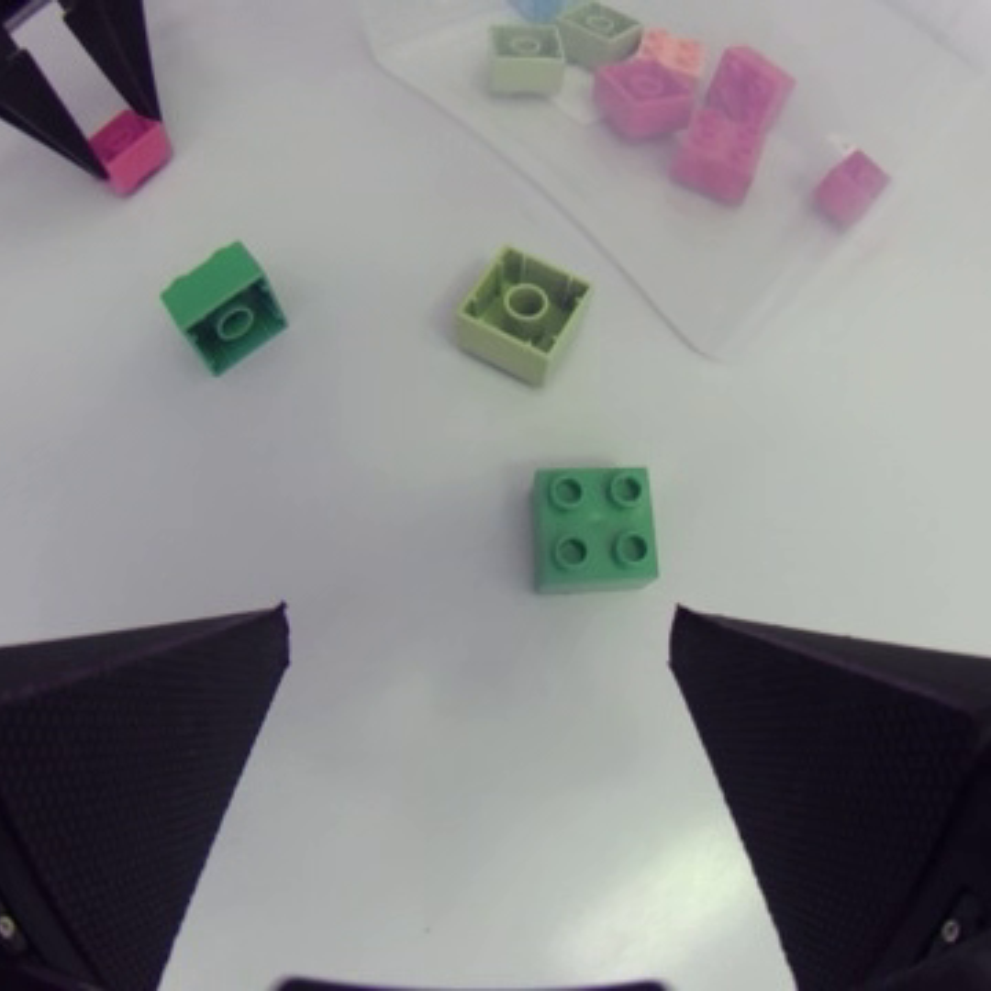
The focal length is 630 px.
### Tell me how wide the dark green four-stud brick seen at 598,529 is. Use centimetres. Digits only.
3.3

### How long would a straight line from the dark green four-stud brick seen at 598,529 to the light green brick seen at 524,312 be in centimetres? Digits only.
7.4

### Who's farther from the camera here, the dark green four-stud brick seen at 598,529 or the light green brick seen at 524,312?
light green brick

